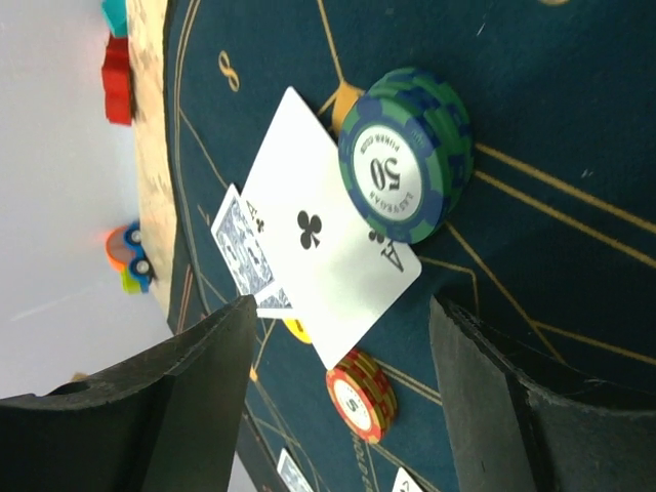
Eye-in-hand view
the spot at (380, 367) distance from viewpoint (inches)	7.6
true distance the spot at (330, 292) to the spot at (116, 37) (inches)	11.1
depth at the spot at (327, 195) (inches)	6.7
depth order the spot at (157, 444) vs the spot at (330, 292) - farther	spot at (330, 292)
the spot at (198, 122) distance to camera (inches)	9.8
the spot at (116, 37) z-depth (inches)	13.5
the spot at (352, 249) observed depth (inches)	6.8
